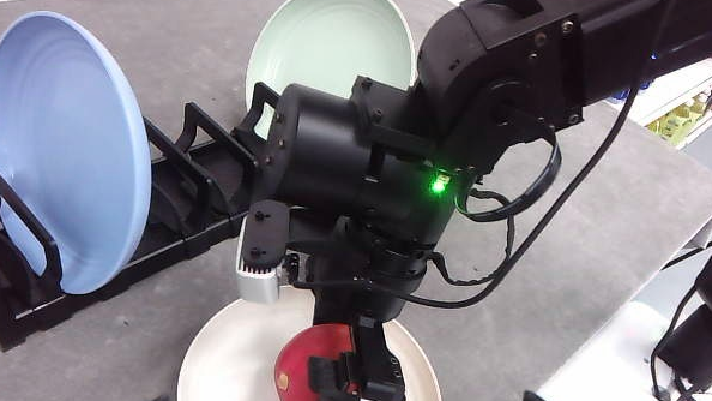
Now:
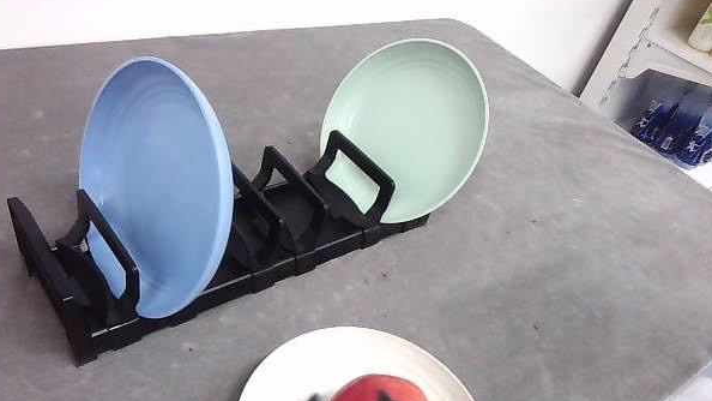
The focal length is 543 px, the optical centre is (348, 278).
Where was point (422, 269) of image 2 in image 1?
hidden
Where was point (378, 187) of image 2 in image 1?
hidden
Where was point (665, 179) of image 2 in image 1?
[595, 114]
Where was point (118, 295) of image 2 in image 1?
[39, 273]
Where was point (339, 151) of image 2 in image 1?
[266, 105]
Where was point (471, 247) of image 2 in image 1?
hidden
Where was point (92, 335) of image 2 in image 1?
[16, 317]
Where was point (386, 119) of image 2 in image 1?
[312, 68]
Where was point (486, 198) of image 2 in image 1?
hidden
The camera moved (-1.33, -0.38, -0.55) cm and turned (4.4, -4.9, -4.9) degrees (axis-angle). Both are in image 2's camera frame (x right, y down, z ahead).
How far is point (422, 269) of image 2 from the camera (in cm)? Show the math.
In image 1: hidden, so can't triangulate
Depth ~ 59.5 cm
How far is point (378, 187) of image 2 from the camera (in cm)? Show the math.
In image 1: hidden, so can't triangulate
Depth ~ 59.9 cm
